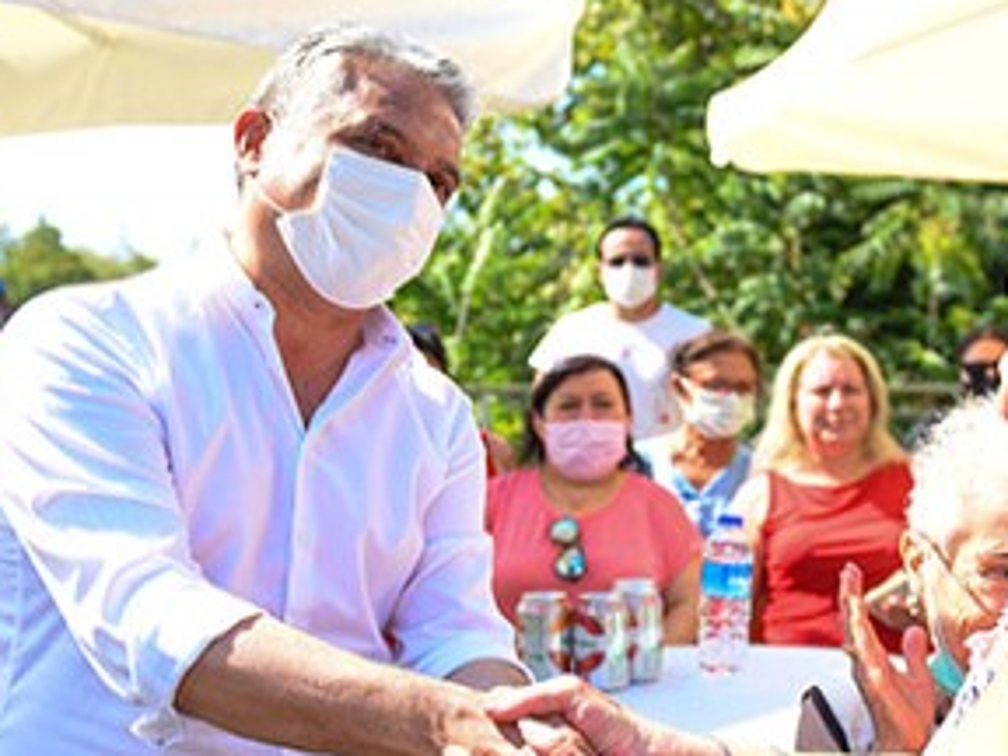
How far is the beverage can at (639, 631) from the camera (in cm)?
365.2
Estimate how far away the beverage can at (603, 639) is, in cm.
353.1
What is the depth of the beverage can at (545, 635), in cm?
353.5
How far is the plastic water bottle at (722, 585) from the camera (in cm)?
390.4
